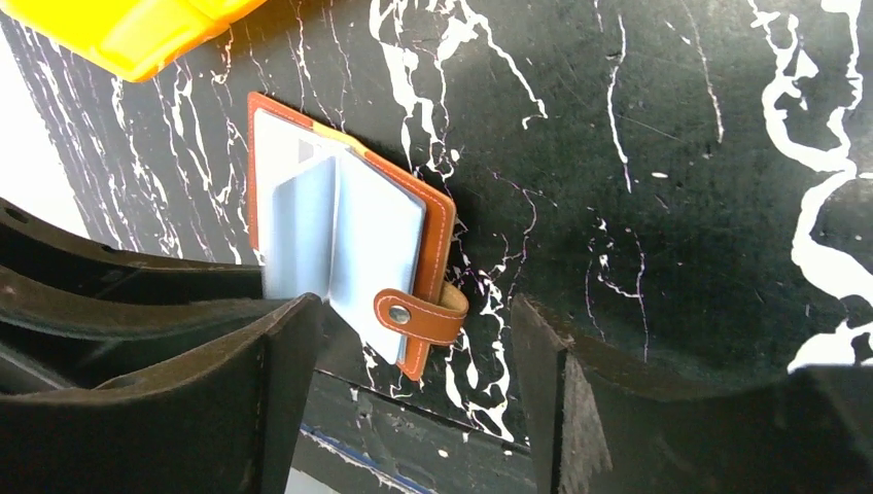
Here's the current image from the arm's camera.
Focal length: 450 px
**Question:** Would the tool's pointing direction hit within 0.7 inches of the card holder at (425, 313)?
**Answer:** No.

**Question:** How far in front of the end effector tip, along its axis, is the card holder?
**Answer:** 0.7 inches.

